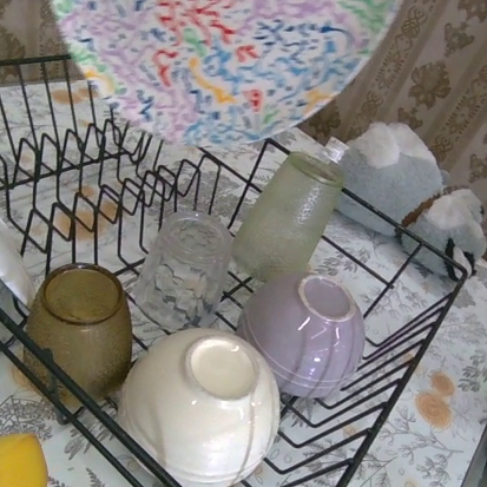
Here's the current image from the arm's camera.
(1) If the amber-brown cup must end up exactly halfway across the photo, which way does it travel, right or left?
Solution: Right.
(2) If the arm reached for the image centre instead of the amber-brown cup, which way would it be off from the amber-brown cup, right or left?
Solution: Right.
